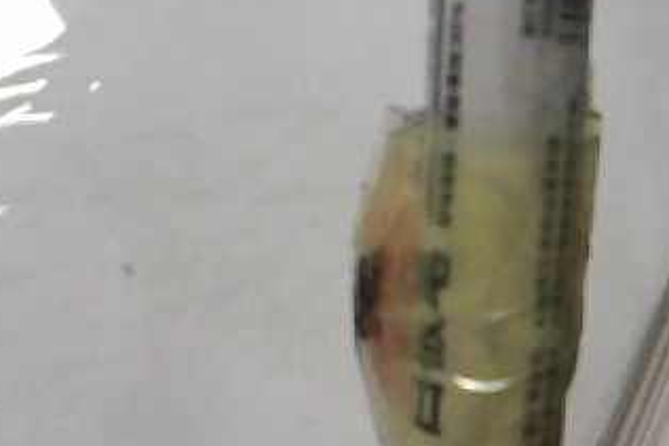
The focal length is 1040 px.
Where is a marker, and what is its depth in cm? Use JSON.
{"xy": [471, 233], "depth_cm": 8.4}
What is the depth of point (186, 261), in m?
0.20
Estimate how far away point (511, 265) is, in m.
0.09
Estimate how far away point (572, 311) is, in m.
0.09
